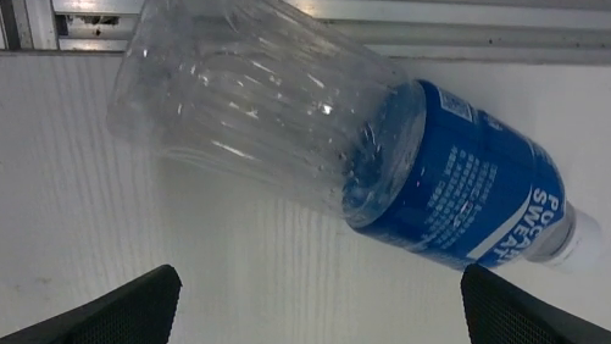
Looking at this picture, how long is the bottle, in cm? 21.8
How much jaw opening does the bottle require, in cm? 7.3
Find the real distance, not the image one, between the bottle at (235, 83) and the blue label at (482, 190). (in cm) 10.7
